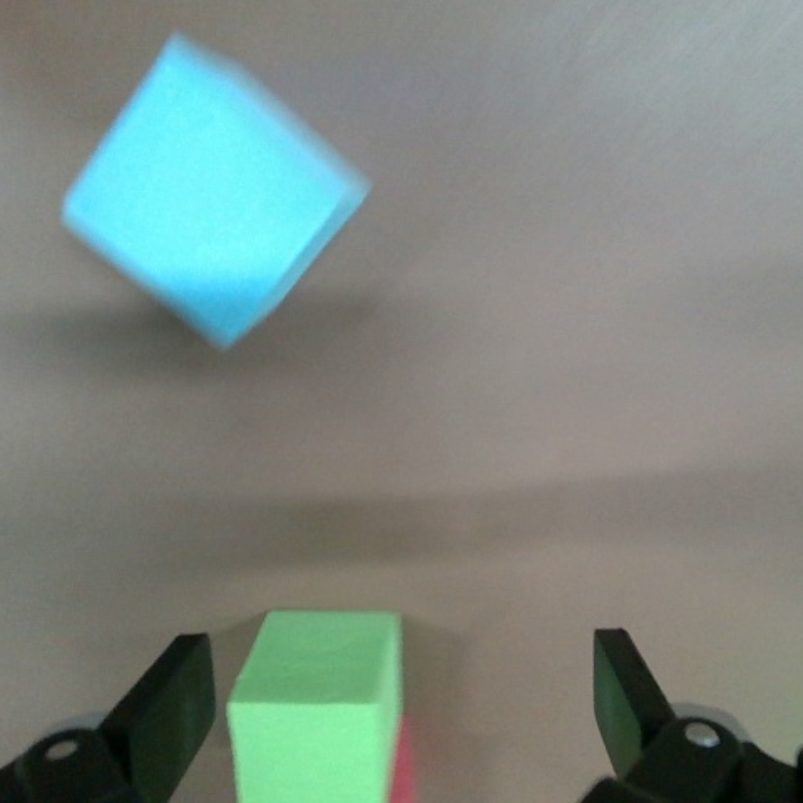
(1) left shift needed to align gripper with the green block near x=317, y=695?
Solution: yes
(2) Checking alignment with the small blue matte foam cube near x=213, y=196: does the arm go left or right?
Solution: left
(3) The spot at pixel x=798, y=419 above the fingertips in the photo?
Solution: yes
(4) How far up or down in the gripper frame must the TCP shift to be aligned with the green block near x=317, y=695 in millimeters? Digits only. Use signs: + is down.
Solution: 50
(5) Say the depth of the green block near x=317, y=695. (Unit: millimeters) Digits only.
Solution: 228
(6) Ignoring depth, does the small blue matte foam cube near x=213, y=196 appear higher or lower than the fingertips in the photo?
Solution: higher
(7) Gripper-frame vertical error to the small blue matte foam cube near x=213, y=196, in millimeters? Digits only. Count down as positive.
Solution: -116
